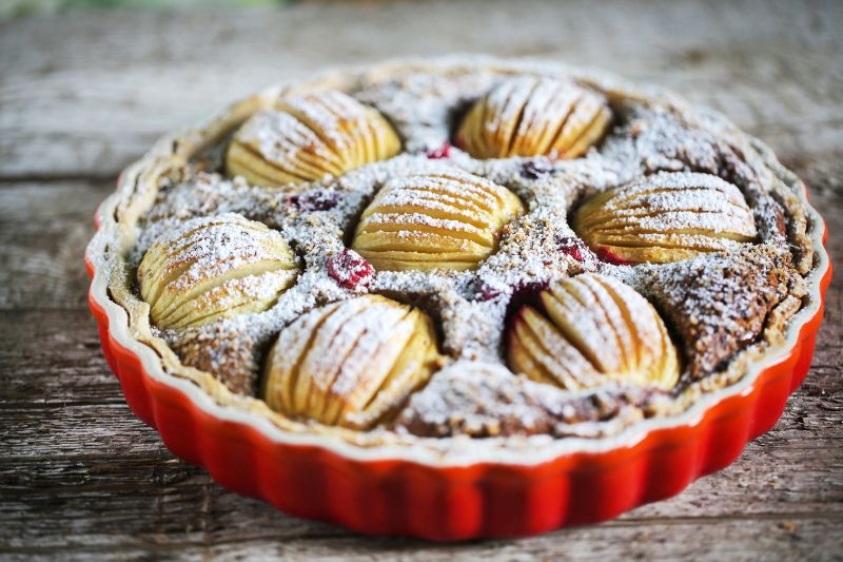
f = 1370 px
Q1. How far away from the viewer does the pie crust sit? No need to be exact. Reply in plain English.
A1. Looking through the camera, the pie crust is about 51 cm away.

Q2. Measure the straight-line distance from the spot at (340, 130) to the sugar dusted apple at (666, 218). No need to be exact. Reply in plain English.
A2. Taking depth into account, the spot at (340, 130) and the sugar dusted apple at (666, 218) are 14 cm apart.

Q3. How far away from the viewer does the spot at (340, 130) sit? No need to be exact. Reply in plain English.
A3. The spot at (340, 130) lies at roughly 58 cm from the camera.

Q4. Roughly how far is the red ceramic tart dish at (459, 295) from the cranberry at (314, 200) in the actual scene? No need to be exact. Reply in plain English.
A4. The real-world distance between the red ceramic tart dish at (459, 295) and the cranberry at (314, 200) is approximately 8 cm.

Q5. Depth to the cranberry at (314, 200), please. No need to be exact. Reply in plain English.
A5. The distance from the camera to the cranberry at (314, 200) is 55 cm.

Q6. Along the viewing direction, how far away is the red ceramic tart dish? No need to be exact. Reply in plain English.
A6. Seen from the camera, the red ceramic tart dish lies at a depth of 50 cm.

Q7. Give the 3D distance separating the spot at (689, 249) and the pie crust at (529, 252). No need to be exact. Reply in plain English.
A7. As the crow flies, the spot at (689, 249) to the pie crust at (529, 252) is 6 cm.

